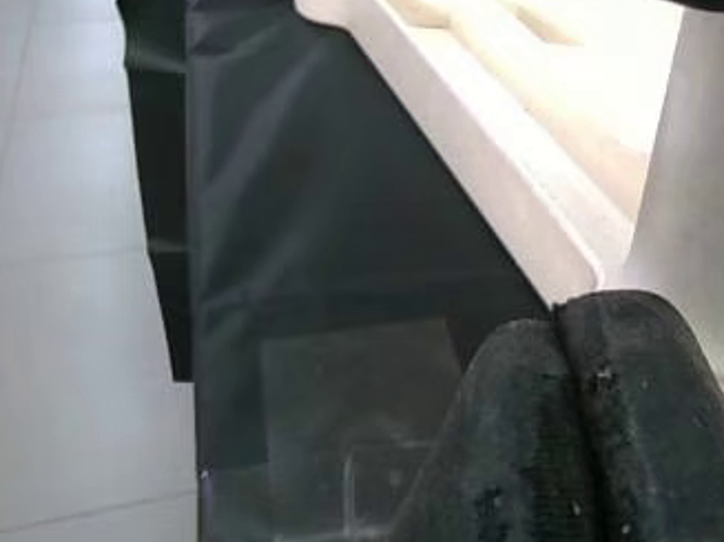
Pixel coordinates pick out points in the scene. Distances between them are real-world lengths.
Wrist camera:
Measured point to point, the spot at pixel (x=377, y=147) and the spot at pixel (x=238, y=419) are 0.15 metres apart.
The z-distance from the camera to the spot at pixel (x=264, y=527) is 0.21 metres.
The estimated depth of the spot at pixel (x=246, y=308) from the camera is 0.28 metres.
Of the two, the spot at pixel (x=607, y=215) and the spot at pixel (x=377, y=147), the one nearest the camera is the spot at pixel (x=607, y=215).
